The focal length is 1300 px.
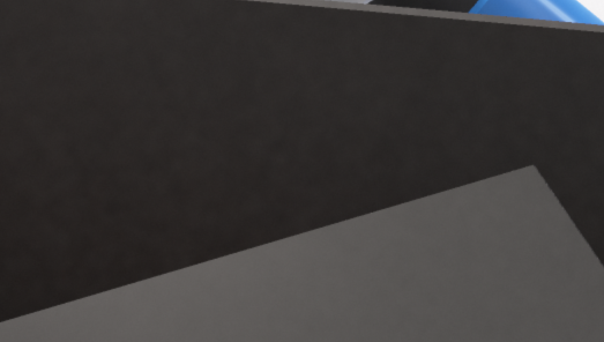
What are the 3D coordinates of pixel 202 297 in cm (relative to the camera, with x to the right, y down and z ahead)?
(-3.1, 3.9, 40.0)

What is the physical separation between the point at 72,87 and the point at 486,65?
0.176m

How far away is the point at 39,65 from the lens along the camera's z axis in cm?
55.1

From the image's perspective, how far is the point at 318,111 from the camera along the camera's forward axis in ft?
1.746

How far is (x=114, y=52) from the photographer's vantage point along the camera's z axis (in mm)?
540

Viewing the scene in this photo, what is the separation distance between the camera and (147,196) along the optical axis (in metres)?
0.569

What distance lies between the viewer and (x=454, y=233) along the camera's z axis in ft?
1.348

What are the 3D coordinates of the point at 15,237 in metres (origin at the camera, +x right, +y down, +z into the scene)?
(-0.132, 0.031, 0.596)

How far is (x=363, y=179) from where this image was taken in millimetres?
542

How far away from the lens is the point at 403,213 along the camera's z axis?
41.9cm

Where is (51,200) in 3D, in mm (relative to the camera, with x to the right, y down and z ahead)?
(-113, 13, 582)

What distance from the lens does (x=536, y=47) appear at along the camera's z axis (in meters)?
0.500

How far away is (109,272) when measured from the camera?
59.3 cm
